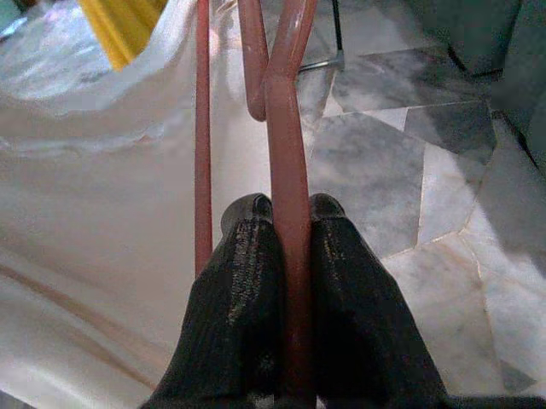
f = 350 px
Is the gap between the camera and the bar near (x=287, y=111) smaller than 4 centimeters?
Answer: No.
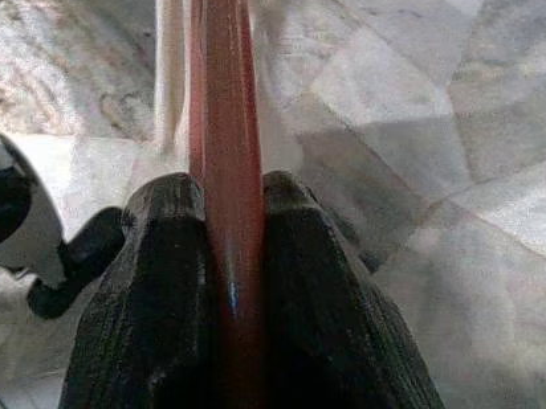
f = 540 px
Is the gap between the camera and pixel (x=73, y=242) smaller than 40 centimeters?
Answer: No.
